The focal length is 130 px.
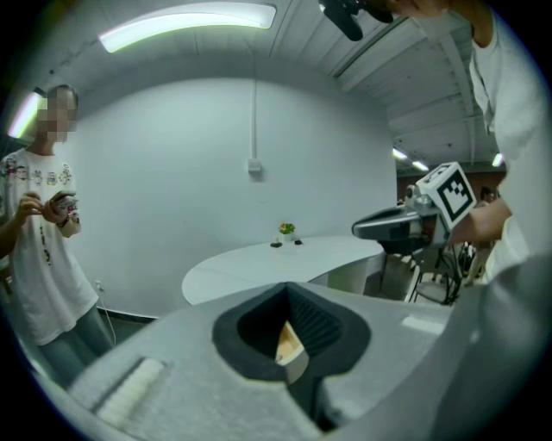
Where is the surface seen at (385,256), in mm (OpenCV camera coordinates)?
(1404, 497, 1385)

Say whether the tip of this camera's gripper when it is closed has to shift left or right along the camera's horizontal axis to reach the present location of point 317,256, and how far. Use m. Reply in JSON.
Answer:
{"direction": "right", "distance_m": 0.207}

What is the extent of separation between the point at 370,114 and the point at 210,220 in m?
2.12

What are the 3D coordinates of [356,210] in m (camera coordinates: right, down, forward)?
(0.782, -0.079, 1.191)

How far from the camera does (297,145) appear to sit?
94.3 cm

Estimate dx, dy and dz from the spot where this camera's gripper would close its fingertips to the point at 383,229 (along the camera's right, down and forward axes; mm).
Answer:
(149, -37, 54)

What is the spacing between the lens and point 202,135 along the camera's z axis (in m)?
0.74

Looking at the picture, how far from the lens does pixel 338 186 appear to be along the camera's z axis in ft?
3.59

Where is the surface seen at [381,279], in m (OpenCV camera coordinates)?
(1.436, 0.856, 1.437)

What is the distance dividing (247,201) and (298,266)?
556 mm

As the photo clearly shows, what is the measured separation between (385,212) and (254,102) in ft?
3.77

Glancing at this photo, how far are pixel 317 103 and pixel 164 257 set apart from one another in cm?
182.8

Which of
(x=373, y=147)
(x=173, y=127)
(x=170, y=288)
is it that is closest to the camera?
(x=173, y=127)

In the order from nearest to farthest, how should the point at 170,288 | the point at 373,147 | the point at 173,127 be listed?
1. the point at 173,127
2. the point at 170,288
3. the point at 373,147

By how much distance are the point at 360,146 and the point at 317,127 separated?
1.821ft

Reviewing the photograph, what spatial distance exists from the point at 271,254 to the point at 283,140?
2.715ft

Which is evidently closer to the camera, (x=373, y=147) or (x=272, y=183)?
(x=272, y=183)

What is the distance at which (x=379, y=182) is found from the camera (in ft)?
4.18

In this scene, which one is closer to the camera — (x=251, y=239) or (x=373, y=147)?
(x=251, y=239)

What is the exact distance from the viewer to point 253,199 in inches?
35.36

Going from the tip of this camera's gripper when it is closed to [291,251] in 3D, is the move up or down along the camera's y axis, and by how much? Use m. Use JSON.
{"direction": "down", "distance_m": 0.147}

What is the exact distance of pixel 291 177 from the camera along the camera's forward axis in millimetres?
959

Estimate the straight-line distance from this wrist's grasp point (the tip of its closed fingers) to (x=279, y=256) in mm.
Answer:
623

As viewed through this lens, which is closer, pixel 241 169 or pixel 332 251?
pixel 332 251

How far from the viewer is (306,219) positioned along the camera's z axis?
1032 millimetres

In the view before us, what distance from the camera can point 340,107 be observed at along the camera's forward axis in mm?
1026

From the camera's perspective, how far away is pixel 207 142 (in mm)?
760
